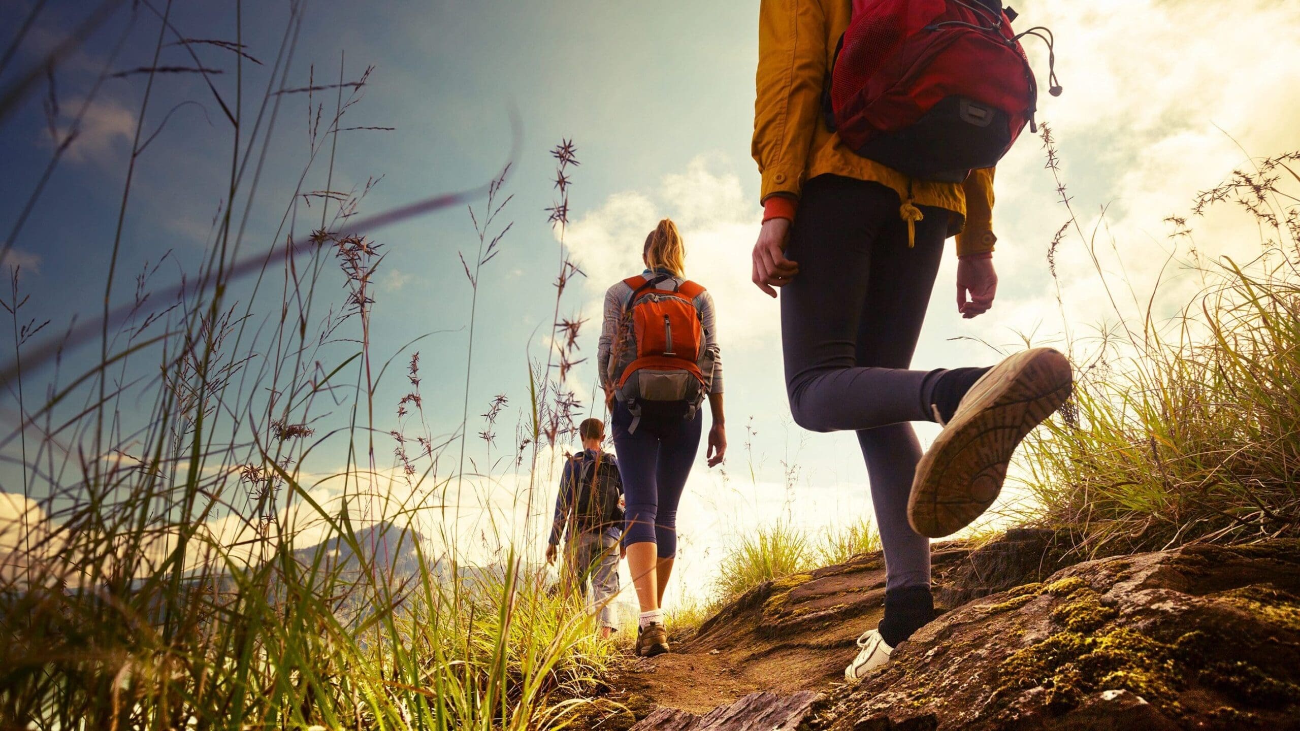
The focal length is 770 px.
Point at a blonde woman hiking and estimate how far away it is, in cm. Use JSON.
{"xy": [659, 410], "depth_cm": 243.7}
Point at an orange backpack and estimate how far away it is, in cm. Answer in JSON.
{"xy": [663, 352], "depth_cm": 243.1}
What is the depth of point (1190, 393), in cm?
182.3
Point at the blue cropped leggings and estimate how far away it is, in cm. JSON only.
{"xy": [864, 343], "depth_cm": 155.1}
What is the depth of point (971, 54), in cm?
139.8
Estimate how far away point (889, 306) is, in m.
1.53
